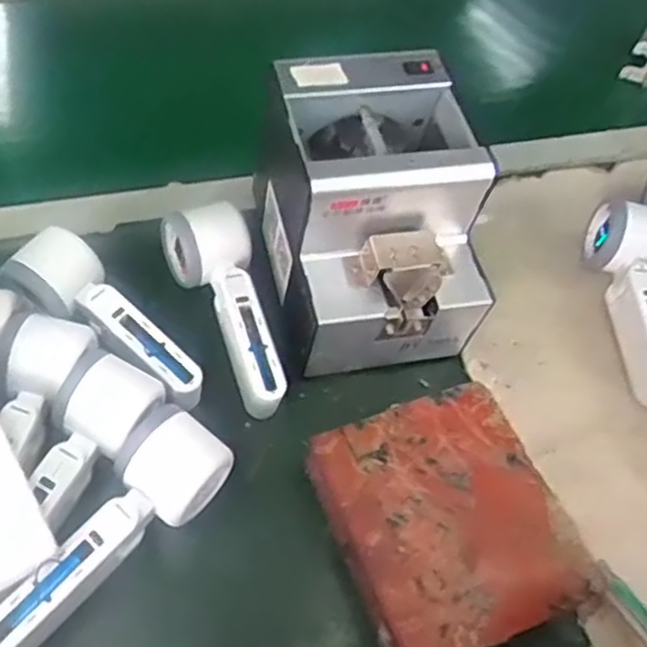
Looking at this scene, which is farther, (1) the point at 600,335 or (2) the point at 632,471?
(1) the point at 600,335

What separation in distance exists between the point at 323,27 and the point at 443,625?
0.761m

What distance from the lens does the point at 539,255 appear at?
0.610 m

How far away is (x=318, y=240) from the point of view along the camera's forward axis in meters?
0.461

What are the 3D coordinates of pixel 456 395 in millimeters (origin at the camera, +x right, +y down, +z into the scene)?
(86, 47, 480)

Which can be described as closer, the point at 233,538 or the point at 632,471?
the point at 233,538

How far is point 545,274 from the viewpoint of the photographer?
59.8 centimetres

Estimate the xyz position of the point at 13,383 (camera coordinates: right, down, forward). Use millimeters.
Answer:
(-197, 38, 433)

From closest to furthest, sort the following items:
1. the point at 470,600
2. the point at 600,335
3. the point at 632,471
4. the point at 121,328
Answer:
the point at 470,600 → the point at 121,328 → the point at 632,471 → the point at 600,335

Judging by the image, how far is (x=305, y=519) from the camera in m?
0.468

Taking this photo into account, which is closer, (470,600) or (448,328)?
(470,600)

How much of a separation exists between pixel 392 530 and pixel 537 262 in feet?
0.928

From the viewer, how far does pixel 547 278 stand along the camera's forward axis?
23.46 inches

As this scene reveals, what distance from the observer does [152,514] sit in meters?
0.417

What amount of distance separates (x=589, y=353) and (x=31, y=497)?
41.2 cm

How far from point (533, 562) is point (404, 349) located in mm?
158

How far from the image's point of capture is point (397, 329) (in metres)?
0.475

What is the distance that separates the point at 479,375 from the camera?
1.774 feet

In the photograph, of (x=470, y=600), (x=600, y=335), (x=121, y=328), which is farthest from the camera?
(x=600, y=335)

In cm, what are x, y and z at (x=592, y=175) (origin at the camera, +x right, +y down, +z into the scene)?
(24.1, -13.5, 66.3)

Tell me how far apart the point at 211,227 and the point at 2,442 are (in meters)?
0.208

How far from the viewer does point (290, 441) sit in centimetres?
49.1
